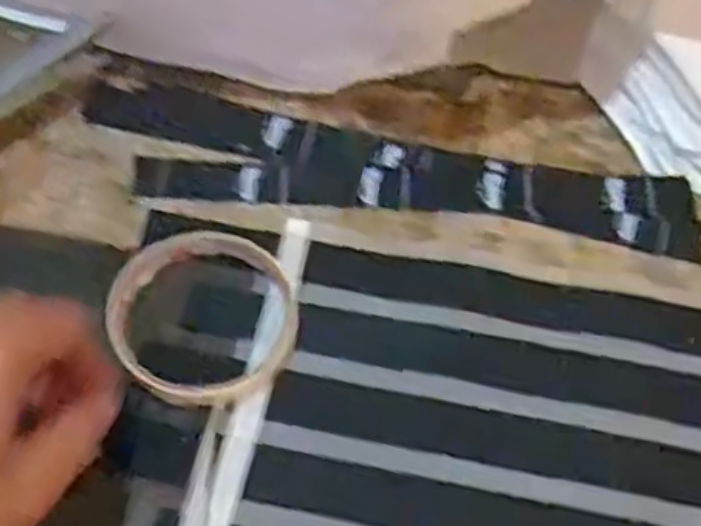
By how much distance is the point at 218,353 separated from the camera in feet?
1.357

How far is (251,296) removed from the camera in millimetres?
431

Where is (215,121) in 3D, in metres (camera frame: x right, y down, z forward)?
(-0.072, -0.076, 0.488)

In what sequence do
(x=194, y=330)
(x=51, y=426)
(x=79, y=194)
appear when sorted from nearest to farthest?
(x=51, y=426) < (x=194, y=330) < (x=79, y=194)

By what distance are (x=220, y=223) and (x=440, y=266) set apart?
0.110 meters

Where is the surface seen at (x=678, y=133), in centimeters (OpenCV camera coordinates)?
(17.0, -6.7, 47.3)

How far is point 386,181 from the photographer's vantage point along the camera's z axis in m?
0.474

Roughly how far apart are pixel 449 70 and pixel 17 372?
0.304m

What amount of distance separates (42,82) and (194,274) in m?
0.143

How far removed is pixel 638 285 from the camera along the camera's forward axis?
0.442m

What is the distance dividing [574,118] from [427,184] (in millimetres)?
92

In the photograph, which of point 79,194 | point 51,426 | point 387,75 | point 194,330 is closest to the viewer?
point 51,426

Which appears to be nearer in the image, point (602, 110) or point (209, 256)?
point (209, 256)

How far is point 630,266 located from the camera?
0.447 metres

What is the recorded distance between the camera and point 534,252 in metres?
0.445

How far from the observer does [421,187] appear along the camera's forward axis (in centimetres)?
47.0

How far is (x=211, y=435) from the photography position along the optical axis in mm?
391

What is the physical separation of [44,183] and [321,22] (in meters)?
0.168

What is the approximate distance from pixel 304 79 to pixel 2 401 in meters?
0.261

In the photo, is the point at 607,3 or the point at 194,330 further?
the point at 607,3

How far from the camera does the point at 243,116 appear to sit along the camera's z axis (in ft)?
1.602

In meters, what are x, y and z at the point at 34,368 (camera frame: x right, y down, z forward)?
(-0.109, 0.037, 0.315)
